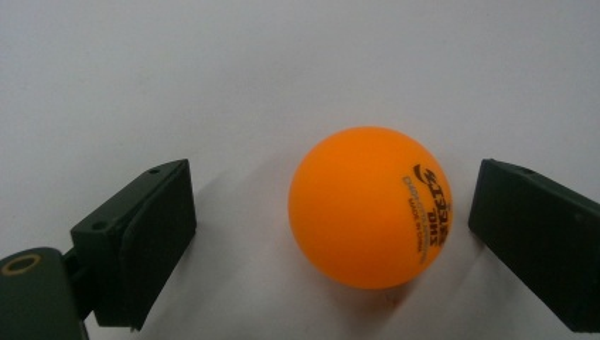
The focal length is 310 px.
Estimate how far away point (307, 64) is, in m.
0.125
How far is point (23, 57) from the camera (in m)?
0.130
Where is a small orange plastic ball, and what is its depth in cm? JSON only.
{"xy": [368, 207], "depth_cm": 6.3}
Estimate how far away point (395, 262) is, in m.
0.065
